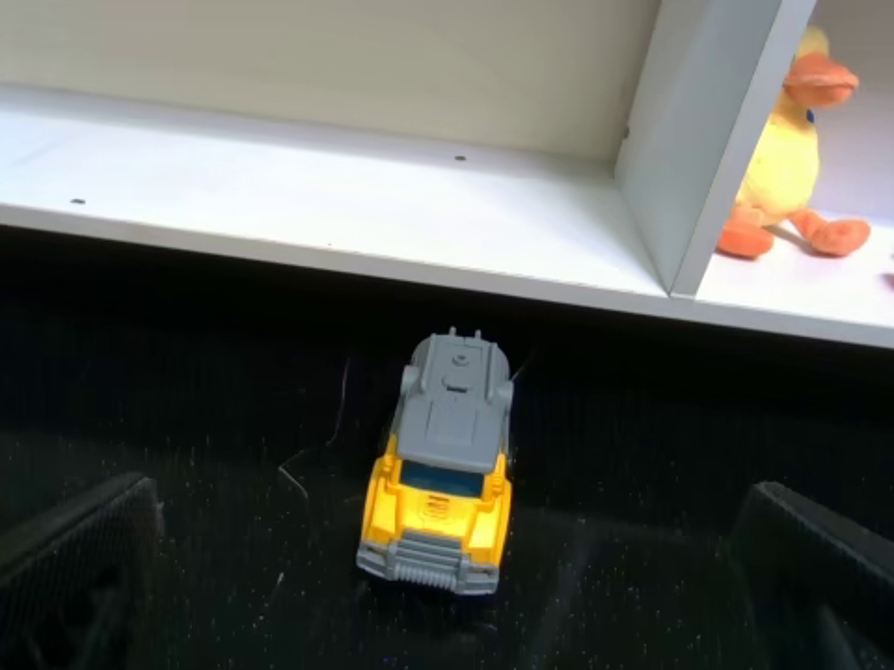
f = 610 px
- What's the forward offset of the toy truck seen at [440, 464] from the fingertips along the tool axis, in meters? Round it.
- 0.12m
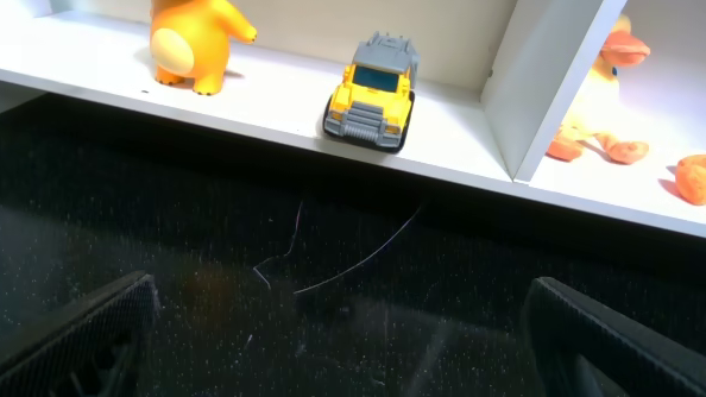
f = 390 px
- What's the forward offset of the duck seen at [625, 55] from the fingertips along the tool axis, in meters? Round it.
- 0.27m
